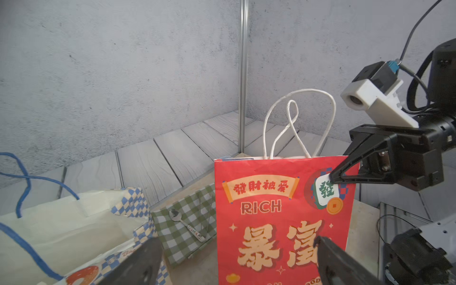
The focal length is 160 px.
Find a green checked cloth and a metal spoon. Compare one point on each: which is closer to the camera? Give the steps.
Green checked cloth: pixel (181, 244), depth: about 48.0 cm
Metal spoon: pixel (174, 215), depth: about 55.7 cm
Comparison: 48.0 < 55.7
Answer: green checked cloth
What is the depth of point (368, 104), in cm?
19.2
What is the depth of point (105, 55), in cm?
42.0
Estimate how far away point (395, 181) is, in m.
0.209
